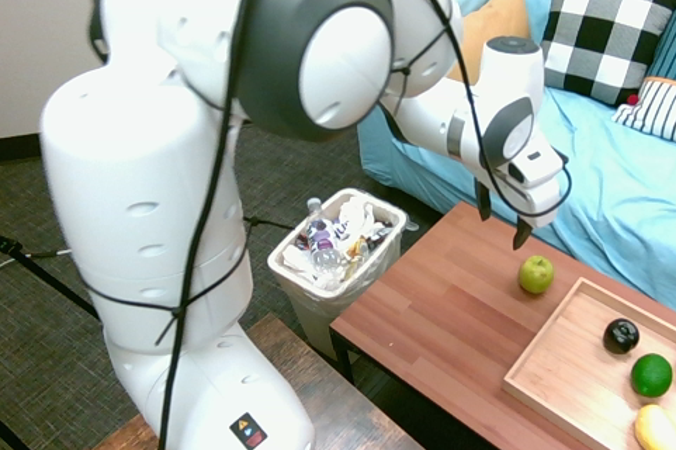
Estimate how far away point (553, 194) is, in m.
0.794
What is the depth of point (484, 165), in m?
0.700
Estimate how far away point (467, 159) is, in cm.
70.6
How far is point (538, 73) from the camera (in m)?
0.714
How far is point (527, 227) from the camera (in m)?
0.882
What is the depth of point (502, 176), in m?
0.851
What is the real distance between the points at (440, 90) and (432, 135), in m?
0.057
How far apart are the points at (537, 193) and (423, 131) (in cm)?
18.9
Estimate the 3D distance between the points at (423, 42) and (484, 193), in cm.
49.1
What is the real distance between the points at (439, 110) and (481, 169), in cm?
22.1
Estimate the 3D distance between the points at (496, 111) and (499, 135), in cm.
2.9
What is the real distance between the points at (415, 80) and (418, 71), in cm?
1.4
